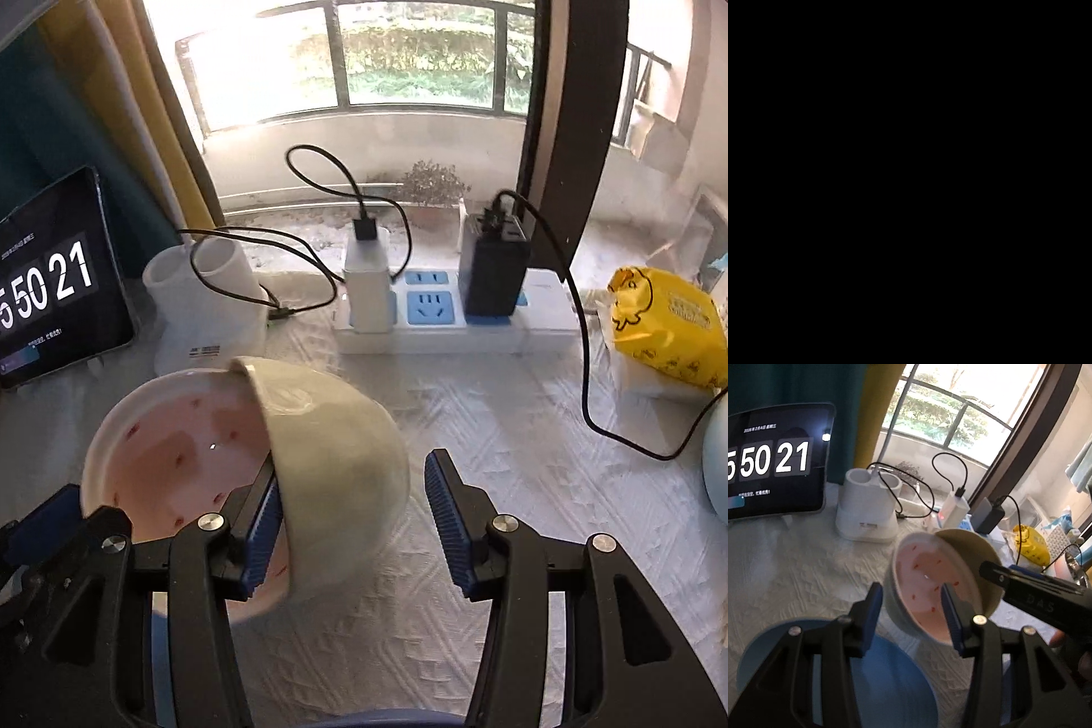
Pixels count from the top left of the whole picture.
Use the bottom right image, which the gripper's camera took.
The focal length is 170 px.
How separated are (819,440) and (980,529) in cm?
32.3

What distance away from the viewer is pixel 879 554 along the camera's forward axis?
24.5cm

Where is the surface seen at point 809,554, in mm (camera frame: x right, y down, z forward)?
(-135, 12, 202)

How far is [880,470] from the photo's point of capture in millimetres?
255

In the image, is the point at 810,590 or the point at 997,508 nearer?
the point at 810,590

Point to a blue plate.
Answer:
(760, 653)

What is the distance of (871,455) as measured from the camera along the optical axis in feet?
0.883

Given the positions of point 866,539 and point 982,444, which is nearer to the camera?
point 866,539

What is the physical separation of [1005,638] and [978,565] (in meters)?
0.105

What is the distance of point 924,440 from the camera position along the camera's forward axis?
1531mm

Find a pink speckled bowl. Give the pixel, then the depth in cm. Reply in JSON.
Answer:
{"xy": [925, 577], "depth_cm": 15.1}

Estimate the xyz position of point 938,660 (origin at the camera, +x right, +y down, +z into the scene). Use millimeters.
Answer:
(35, 141, 175)

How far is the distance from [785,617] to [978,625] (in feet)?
0.632

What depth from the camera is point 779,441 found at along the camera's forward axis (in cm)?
15.8

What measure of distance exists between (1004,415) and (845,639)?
2168 mm

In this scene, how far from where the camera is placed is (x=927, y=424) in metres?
1.427

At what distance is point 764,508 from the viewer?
0.185 meters

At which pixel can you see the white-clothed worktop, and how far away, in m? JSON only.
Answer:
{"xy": [771, 565], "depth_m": 0.169}

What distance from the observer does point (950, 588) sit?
0.334 ft
